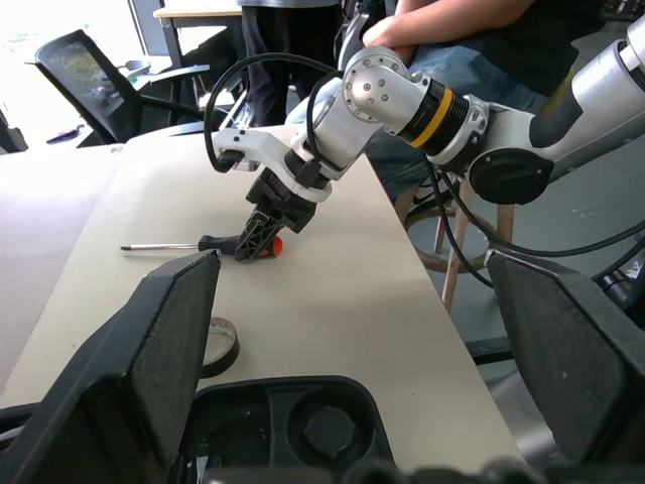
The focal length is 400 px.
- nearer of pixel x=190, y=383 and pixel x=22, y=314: pixel x=190, y=383
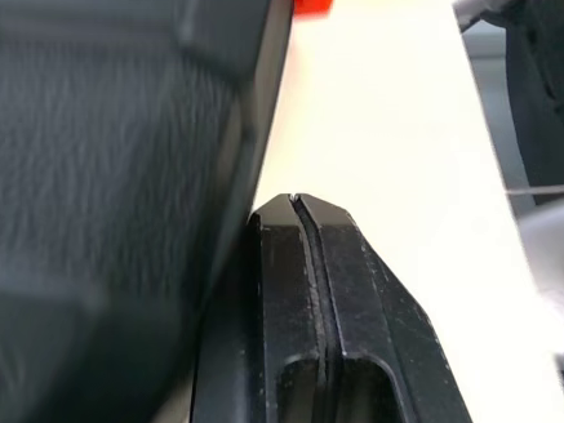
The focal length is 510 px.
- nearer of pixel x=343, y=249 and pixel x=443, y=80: pixel x=343, y=249
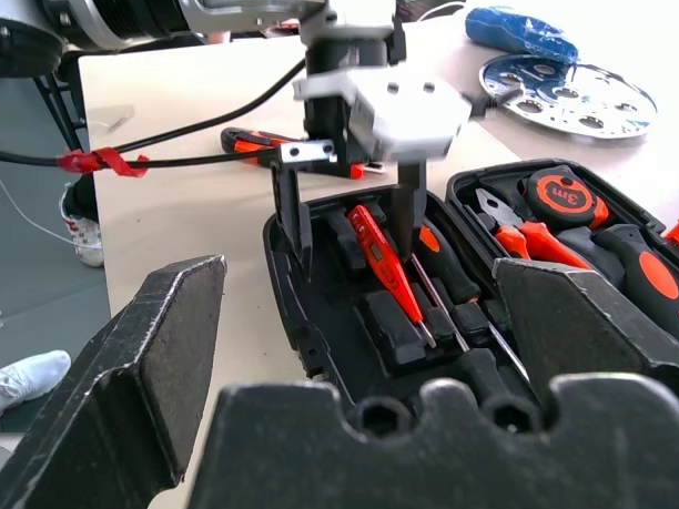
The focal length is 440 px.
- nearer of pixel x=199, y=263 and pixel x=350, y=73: pixel x=199, y=263
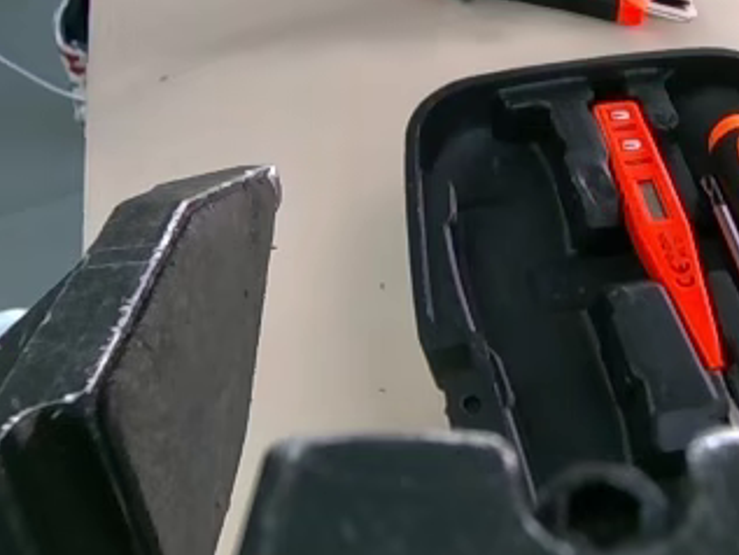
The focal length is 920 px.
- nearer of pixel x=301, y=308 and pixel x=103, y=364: pixel x=103, y=364
